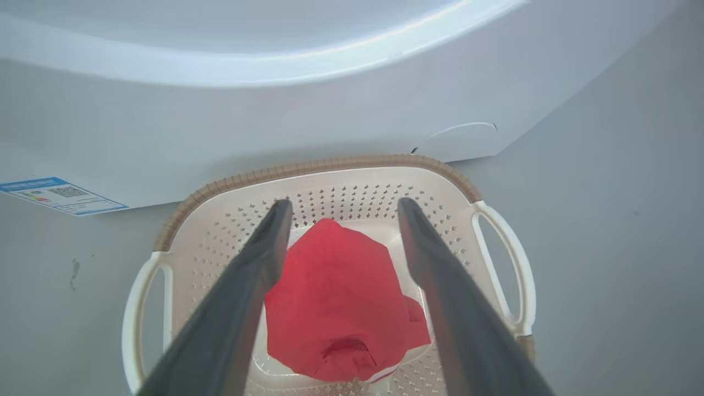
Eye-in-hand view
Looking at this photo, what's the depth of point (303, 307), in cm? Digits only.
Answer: 27.3
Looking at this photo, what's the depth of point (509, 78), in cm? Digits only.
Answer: 23.9
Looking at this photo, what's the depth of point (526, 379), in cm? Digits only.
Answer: 4.8
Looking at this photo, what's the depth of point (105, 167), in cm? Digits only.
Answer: 25.3
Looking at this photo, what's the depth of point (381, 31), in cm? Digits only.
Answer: 18.9
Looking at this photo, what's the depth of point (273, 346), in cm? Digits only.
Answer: 28.7
